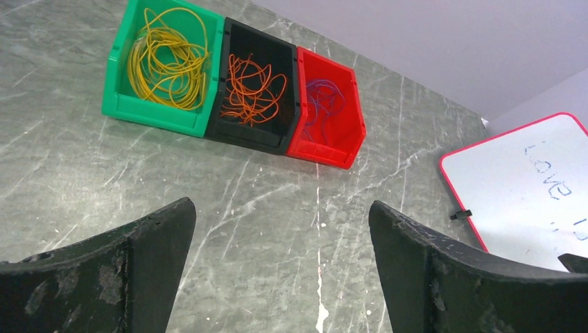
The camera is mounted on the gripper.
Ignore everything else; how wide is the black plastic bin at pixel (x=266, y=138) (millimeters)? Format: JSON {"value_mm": 118}
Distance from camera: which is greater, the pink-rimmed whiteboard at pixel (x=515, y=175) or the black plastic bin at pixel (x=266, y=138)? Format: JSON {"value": "pink-rimmed whiteboard"}
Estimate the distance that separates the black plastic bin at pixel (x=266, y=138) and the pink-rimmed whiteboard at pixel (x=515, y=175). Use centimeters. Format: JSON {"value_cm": 53.7}
